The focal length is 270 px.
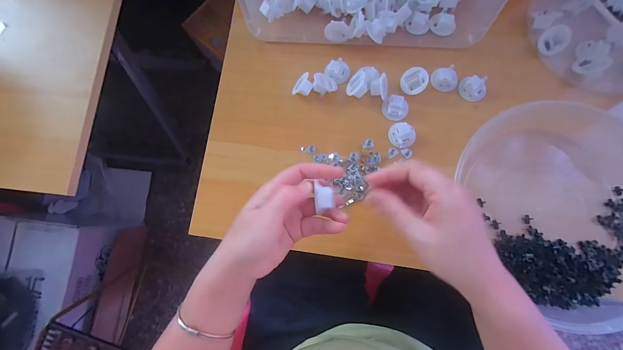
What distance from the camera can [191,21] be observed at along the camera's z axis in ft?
2.637

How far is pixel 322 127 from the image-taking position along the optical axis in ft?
1.143

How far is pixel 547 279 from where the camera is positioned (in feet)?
0.932

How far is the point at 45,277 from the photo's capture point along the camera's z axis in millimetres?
612

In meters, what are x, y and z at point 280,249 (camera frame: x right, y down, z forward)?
(-0.029, 0.071, 0.254)

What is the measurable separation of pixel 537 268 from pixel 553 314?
4.5cm

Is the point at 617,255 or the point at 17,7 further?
the point at 17,7

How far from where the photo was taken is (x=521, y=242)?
0.298 m

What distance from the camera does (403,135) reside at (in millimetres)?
324

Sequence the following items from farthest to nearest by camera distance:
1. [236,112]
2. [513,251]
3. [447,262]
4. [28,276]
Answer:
[28,276] > [236,112] > [513,251] > [447,262]

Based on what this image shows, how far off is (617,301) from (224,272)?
1.295ft

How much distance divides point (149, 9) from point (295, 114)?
104.6 cm

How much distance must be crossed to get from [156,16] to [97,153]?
23.33 inches

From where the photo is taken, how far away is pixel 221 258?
0.226 metres

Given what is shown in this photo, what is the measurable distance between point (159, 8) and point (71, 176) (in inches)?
40.05

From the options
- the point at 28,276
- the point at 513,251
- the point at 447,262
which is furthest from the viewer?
the point at 28,276

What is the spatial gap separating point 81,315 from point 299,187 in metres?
0.768

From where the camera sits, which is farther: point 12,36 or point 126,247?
point 126,247

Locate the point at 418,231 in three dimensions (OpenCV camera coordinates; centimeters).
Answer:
(8.4, 4.5, 21.0)

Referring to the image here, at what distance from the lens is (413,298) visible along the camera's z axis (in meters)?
0.405

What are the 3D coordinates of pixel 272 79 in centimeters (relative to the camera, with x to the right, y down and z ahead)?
(-5.4, -13.4, 37.1)

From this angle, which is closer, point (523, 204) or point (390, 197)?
point (390, 197)

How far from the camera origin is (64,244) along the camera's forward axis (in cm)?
61.2
